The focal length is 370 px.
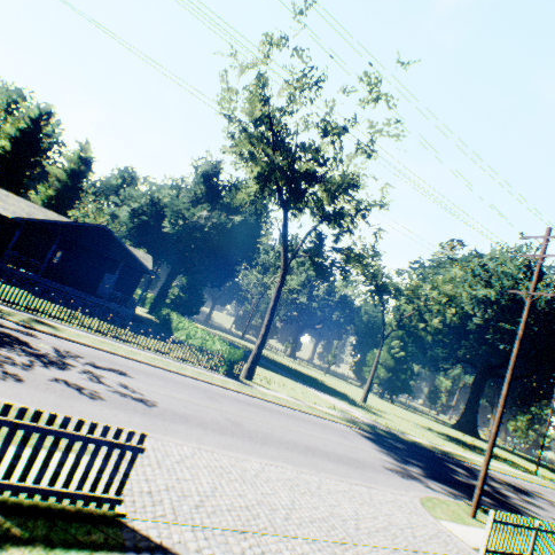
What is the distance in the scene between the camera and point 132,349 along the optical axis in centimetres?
1976

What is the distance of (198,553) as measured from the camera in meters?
5.81

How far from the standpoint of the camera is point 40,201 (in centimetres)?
6396

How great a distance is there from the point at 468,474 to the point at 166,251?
41639mm

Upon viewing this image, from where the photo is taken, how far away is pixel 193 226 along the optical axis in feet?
145

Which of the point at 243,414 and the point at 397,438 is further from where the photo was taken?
the point at 397,438

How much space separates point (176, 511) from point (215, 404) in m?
8.99

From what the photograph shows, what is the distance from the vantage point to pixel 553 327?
60.0 m

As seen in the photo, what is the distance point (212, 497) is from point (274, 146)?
76.8ft

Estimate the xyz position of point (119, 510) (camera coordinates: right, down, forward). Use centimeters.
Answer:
(-250, 368, 592)

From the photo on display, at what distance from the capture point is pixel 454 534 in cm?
1106

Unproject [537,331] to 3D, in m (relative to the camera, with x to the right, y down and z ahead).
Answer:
(43.49, 9.04, 61.52)

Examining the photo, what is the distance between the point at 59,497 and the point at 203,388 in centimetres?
1248

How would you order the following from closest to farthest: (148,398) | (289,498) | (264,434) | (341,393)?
(289,498), (148,398), (264,434), (341,393)

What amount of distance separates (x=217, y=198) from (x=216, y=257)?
9.62m

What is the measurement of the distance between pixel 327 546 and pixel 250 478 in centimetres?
237

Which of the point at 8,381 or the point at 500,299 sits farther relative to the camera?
the point at 500,299

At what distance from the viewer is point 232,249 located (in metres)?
50.1

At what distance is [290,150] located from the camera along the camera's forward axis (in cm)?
2592

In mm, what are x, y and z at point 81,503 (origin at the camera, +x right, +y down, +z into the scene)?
(-2969, 3426, 5676)

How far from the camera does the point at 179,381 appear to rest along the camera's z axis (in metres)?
17.2

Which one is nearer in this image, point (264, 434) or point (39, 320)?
point (264, 434)

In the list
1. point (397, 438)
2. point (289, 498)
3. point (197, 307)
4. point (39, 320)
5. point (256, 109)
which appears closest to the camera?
point (289, 498)
